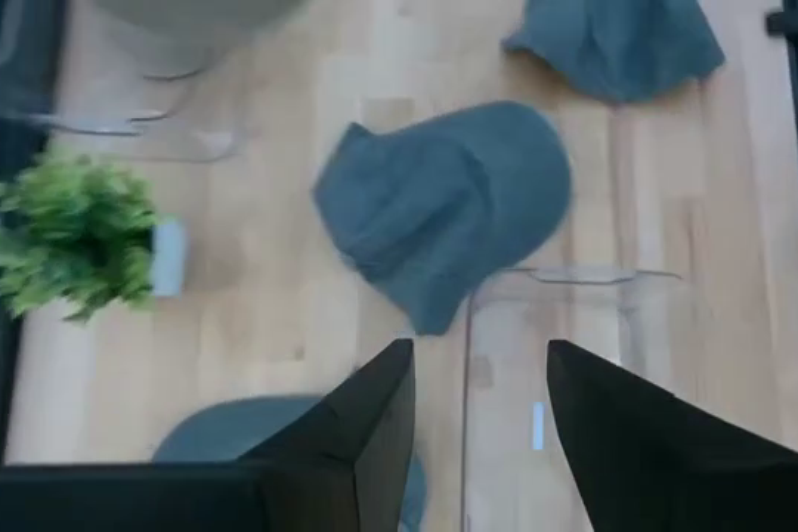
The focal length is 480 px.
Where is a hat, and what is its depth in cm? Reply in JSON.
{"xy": [442, 192], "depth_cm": 38.8}
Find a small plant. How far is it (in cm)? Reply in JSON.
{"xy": [70, 244], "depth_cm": 30.6}
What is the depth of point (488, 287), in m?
0.44
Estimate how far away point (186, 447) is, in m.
0.38
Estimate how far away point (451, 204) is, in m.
0.39
